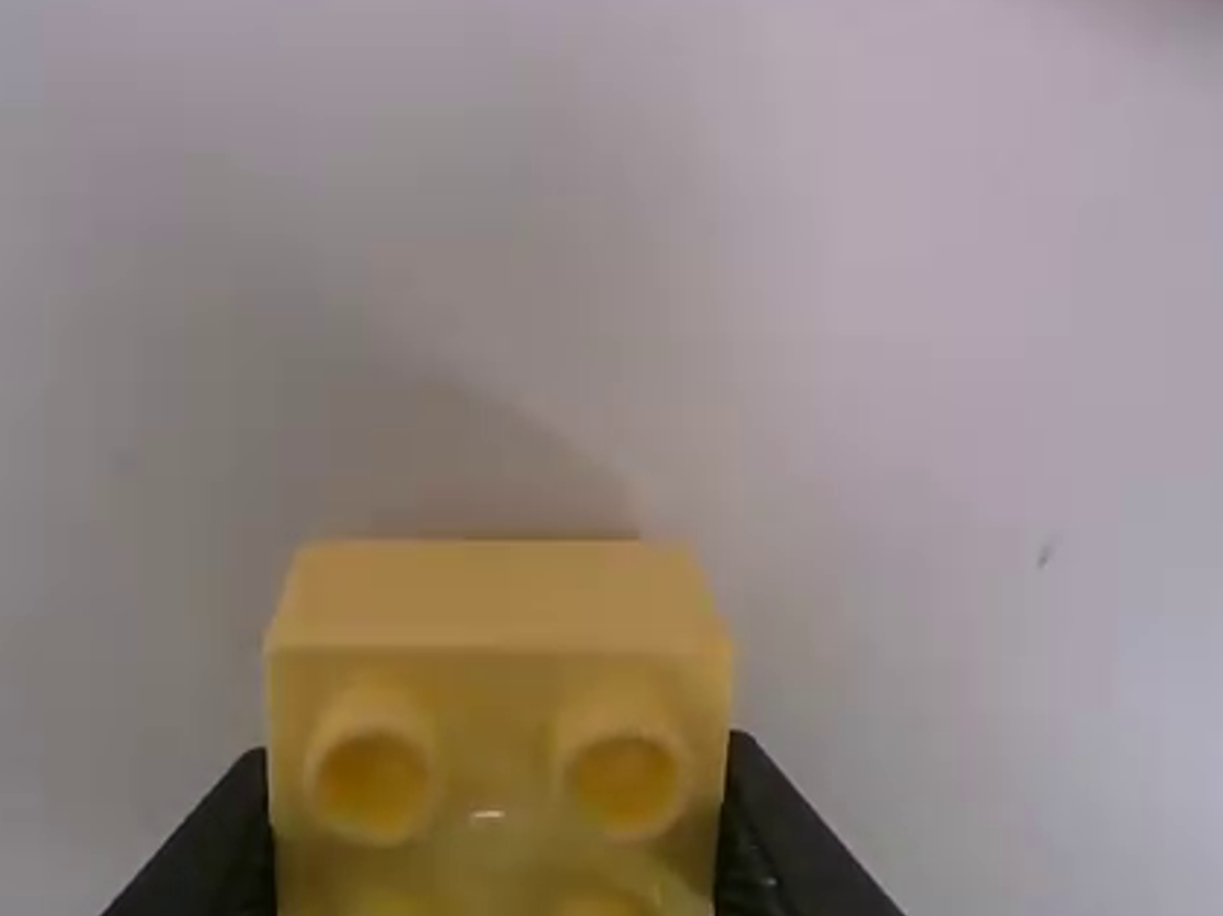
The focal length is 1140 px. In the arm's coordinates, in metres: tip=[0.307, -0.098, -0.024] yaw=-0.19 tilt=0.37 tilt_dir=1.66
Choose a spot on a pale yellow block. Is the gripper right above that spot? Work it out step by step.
Pale yellow block: pixel (494, 660)
Going straight down, the gripper lands at: (495, 806)
Offset right in the picture ≈ 0.002 m
Offset up in the picture ≈ 0.018 m
Picture right, in the arm's axes = (cos(yaw), sin(yaw)) = (cos(-0.19), sin(-0.19)) = (0.982, -0.189)
Picture up, in the arm's axes = (-sin(yaw), cos(yaw)) = (0.189, 0.982)
Move = offset right × picture right + offset up × picture up = 0.002 × (0.982, -0.189) + 0.018 × (0.189, 0.982) = (0.005, 0.017) m
New position = tip + move = (0.307, -0.098) + (0.005, 0.017) = (0.312, -0.081) m
Distance to move = √(0.005² + 0.017²) = 0.018 m
Lined up (within 0.02 m)? 0.018 < 0.02, so yes
